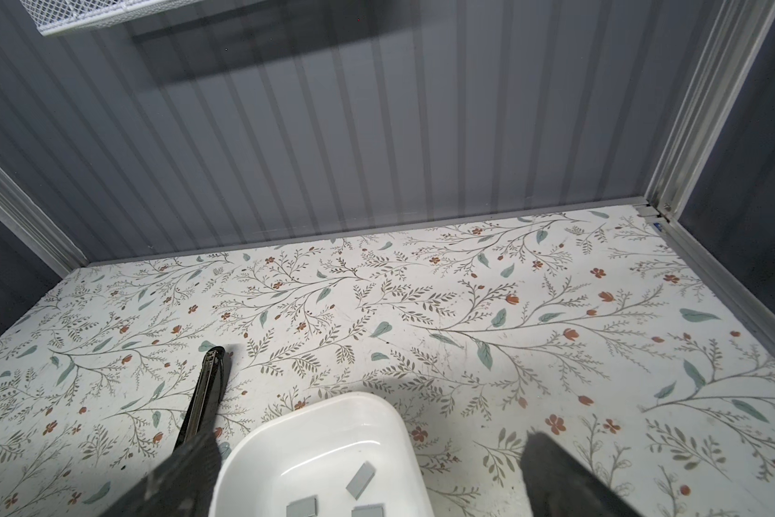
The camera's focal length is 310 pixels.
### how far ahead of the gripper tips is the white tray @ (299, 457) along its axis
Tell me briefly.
About 13.4 cm along the axis.

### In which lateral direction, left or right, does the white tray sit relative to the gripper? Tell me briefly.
Left, as far as I can tell.

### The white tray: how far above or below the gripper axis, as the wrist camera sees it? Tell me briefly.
The white tray is 20.1 cm down.

